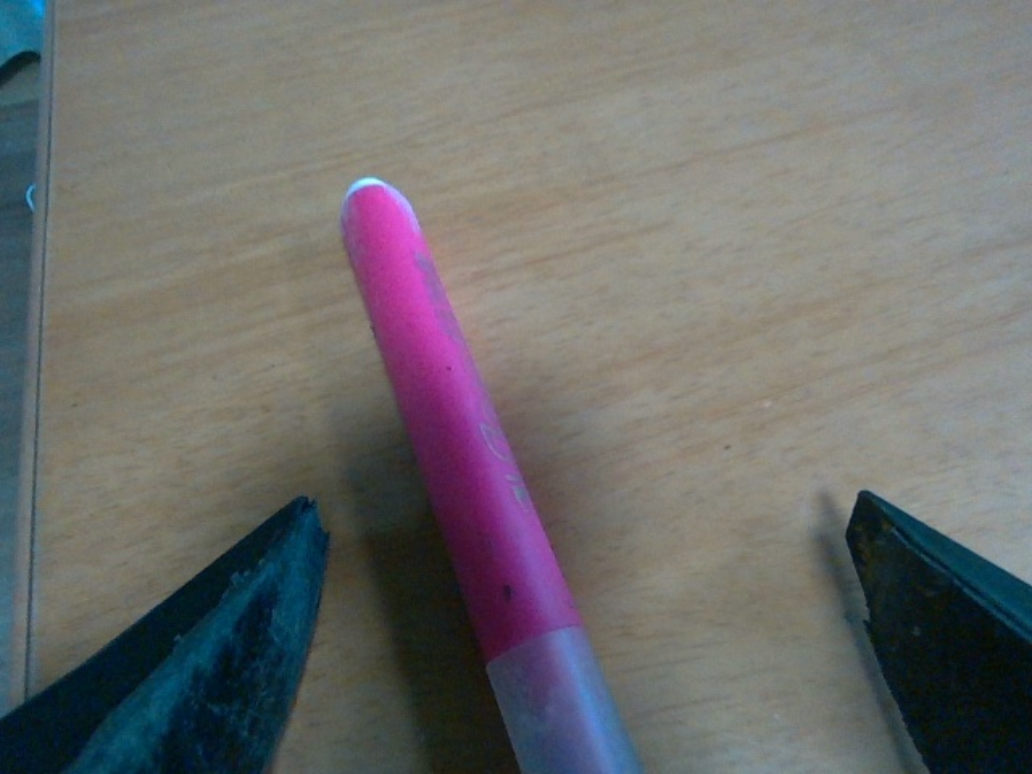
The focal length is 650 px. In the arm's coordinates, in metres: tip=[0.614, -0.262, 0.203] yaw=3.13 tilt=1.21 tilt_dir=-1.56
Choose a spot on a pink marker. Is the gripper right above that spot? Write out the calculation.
Pink marker: at (468, 468)
Spot straight below the gripper: (578, 537)
Error right in the image ≈ -0.017 m
Error up in the image ≈ 0.004 m
Image right, in the arm's axes = (cos(yaw), sin(yaw)) = (cos(3.13), sin(3.13)) = (-1.000, 0.012)
Image up, in the arm's axes = (-sin(yaw), cos(yaw)) = (-0.012, -1.000)
Move = error right × image right + error up × image up = -0.017 × (-1.000, 0.012) + 0.004 × (-0.012, -1.000) = (0.017, -0.004) m
Target = tip + move = (0.614, -0.262) + (0.017, -0.004) = (0.631, -0.266) m
Length of the move = √(0.017² + (-0.004)²) = 0.017 m
Lined up (within 0.02 m)? 0.017 < 0.02, so yes
